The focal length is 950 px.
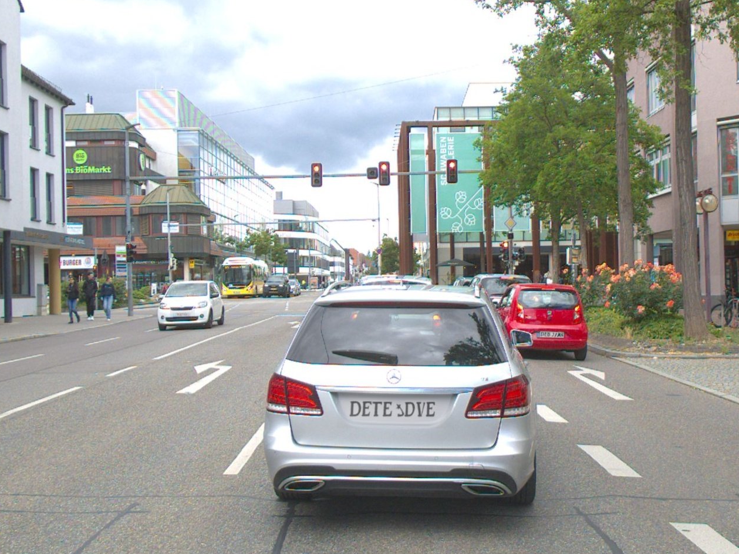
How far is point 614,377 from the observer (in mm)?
15151

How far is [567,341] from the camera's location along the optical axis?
1844 cm

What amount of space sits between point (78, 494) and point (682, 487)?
4435 mm

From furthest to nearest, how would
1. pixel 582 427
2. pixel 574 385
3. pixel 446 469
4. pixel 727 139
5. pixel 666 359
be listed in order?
pixel 727 139 → pixel 666 359 → pixel 574 385 → pixel 582 427 → pixel 446 469

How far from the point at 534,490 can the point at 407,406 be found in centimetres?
104

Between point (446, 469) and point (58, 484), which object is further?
point (58, 484)

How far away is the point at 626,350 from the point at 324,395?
14.7 meters

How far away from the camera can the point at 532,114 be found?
31.0m

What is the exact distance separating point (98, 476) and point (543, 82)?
84.5ft

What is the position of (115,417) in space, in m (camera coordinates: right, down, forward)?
(-2.78, 1.47, 10.52)

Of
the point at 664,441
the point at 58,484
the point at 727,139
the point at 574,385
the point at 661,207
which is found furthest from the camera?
the point at 661,207

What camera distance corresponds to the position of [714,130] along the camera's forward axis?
37.3 m

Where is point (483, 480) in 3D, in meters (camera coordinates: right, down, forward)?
(0.67, 1.14, 5.55)

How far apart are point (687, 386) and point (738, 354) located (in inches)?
188

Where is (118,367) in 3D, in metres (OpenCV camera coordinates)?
(-4.34, 1.48, 16.59)

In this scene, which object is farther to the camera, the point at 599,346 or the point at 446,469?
the point at 599,346

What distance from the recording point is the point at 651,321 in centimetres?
2243

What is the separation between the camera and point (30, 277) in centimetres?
4491

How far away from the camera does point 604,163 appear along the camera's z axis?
30970mm

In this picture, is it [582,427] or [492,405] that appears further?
[582,427]

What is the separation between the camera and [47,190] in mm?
46615

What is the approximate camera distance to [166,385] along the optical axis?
44.7 ft

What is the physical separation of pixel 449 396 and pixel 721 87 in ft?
115
